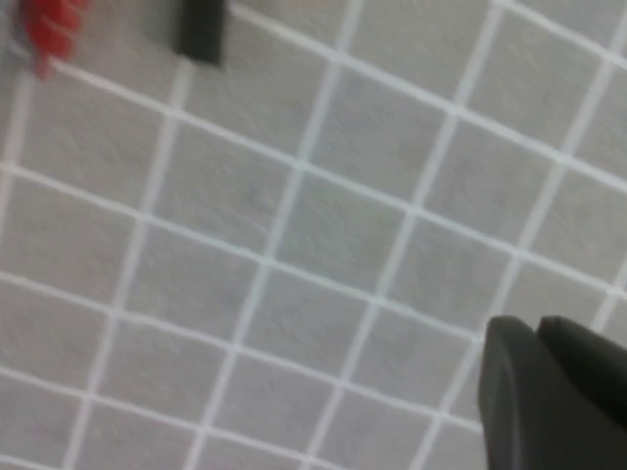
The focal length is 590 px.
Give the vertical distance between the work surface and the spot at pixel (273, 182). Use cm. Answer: It's 0.0 centimeters up.
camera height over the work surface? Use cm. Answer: It's 22.4 centimeters up.
